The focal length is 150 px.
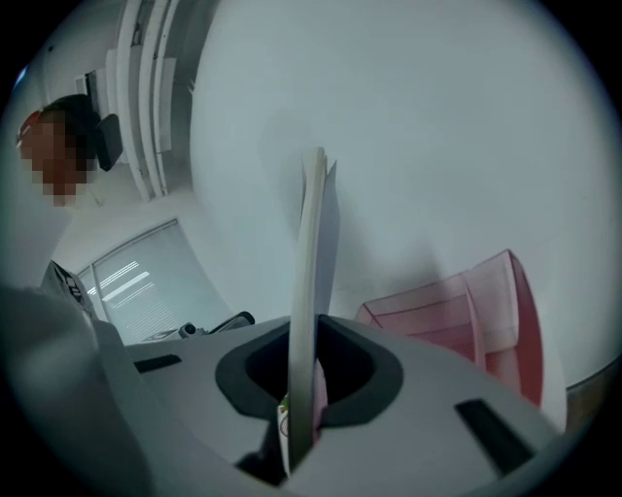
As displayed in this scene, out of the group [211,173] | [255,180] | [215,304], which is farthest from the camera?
[215,304]

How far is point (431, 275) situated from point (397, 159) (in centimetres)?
24.2

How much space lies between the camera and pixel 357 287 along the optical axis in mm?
413

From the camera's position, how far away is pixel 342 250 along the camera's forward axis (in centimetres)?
38.6

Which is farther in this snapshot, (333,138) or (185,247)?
(185,247)

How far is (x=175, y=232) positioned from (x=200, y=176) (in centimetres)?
70.0

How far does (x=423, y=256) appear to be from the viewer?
261mm

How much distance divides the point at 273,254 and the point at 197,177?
3.052 ft

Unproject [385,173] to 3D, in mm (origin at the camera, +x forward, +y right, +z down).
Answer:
(241, 136, -137)

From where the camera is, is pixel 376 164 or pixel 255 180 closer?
pixel 376 164

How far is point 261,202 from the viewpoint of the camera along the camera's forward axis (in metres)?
0.50

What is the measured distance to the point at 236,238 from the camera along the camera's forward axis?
0.78 m

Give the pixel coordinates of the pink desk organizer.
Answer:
(457, 312)

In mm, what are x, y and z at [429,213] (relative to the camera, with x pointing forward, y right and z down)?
(223, 213, -61)

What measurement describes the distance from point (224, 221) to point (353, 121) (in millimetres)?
842

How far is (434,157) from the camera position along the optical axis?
0.582ft

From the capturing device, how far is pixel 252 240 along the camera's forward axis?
0.67 m

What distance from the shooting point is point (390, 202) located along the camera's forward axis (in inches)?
10.23

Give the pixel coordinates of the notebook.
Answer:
(316, 224)
